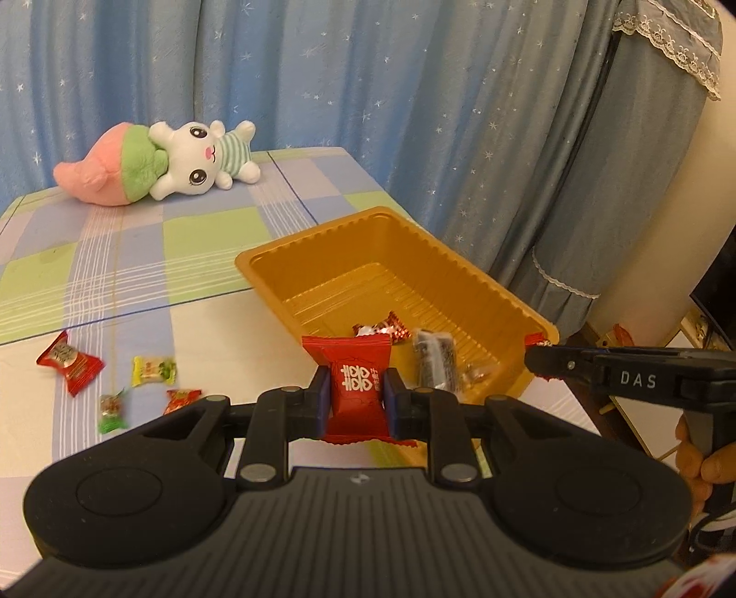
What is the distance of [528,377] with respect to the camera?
0.860 feet

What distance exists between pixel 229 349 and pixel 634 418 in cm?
142.6

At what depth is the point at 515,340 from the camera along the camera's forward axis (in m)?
0.335

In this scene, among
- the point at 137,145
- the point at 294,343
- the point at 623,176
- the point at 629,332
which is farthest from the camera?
the point at 629,332

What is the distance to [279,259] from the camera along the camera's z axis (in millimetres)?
349

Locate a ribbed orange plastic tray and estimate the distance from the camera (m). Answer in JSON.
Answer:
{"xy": [460, 272], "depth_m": 0.369}

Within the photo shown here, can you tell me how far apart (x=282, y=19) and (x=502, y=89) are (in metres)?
0.739

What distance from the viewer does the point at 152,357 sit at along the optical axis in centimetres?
28.2

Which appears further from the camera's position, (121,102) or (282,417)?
(121,102)

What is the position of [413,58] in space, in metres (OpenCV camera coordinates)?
(0.141, -0.606, 0.739)

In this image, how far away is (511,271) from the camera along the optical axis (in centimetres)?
137.2

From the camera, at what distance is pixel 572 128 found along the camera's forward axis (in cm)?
94.5

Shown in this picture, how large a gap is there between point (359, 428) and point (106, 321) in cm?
33.3

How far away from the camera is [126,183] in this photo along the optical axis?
0.408m

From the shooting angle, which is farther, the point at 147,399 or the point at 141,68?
the point at 141,68

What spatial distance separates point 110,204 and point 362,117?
0.655 metres

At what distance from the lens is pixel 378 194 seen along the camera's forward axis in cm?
58.6

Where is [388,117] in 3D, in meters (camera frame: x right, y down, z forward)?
(0.081, -0.473, 0.854)
